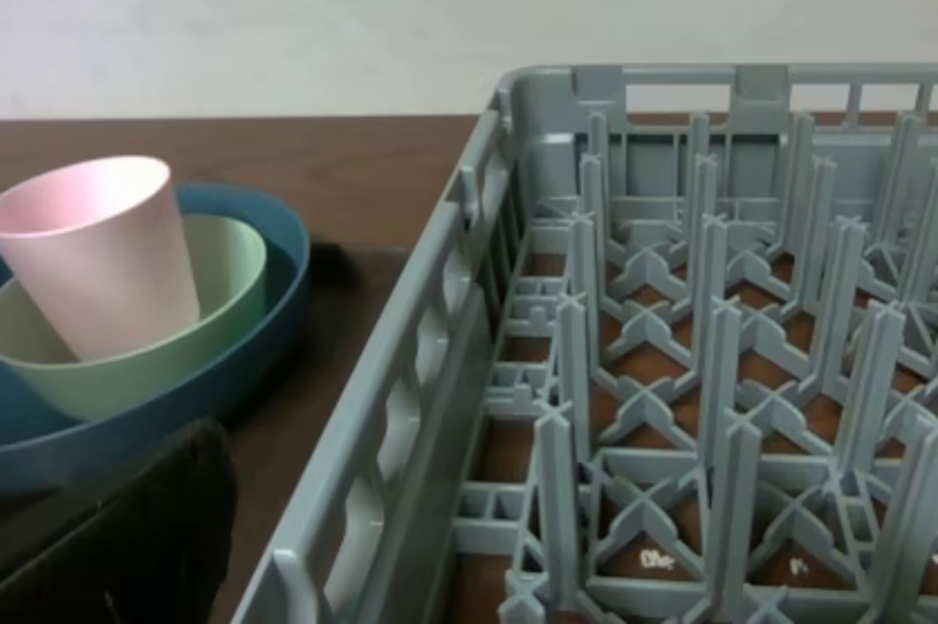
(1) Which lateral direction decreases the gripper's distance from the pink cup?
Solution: left
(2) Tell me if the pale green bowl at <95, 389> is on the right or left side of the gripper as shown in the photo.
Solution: left
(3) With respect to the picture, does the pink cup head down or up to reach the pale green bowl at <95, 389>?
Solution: down
